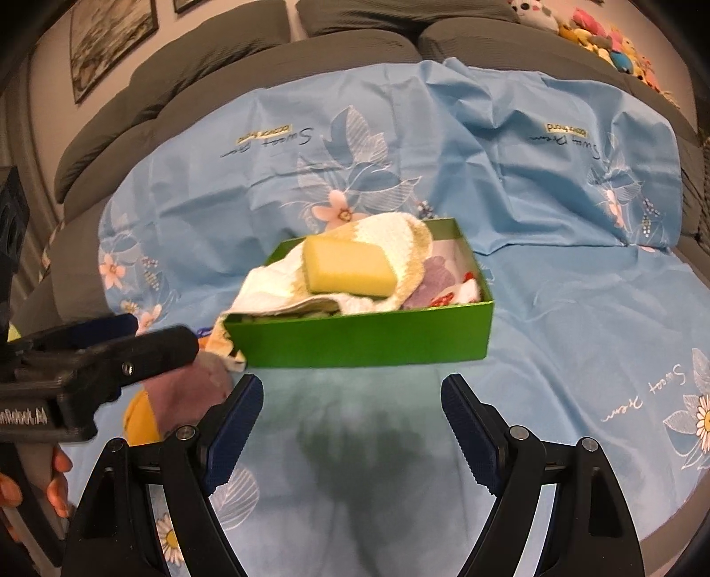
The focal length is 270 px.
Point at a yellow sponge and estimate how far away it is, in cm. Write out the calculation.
Pixel: (336, 265)
Opposite edges: (303, 263), (391, 269)
Size in the image = √((391 - 303)² + (269 - 263)²) = 88 px
Real size ≈ 9.3 cm
Depth = focal length × real size / size in the image = 270 × 9.3 / 88 = 28.5 cm
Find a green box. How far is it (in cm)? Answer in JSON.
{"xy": [452, 333], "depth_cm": 23.1}
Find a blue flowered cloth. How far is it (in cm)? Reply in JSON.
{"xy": [558, 179], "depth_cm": 32.6}
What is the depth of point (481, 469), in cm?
6.8
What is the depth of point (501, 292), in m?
0.346
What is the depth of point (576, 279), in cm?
30.8
